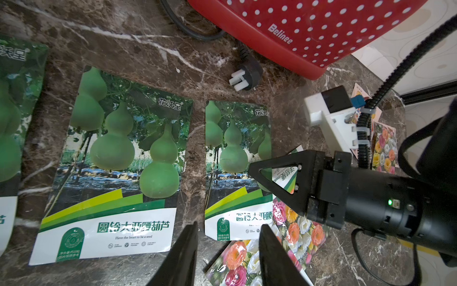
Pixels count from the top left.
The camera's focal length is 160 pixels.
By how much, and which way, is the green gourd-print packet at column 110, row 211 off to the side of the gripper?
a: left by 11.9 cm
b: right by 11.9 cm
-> a: left by 11.9 cm
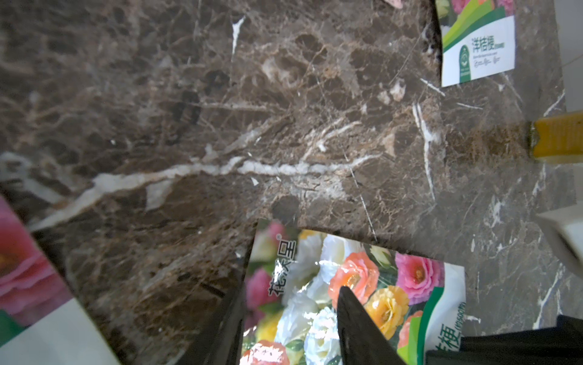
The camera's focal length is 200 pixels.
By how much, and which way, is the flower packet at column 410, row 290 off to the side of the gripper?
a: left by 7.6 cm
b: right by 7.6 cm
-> b: right by 7.6 cm
